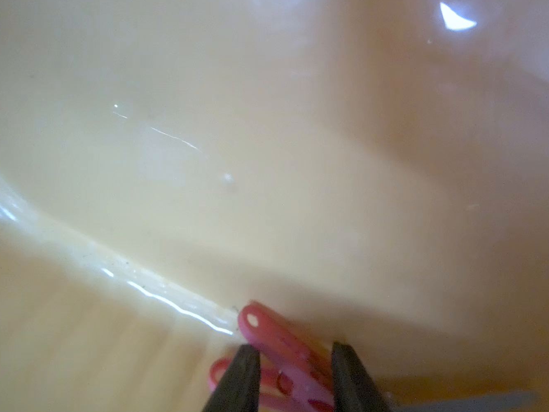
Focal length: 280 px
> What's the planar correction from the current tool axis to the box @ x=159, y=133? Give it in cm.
3.9 centimeters to the left, 7.0 centimeters up
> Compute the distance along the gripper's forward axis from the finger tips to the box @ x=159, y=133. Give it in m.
0.015 meters
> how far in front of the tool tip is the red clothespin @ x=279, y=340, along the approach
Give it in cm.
0.9 centimeters
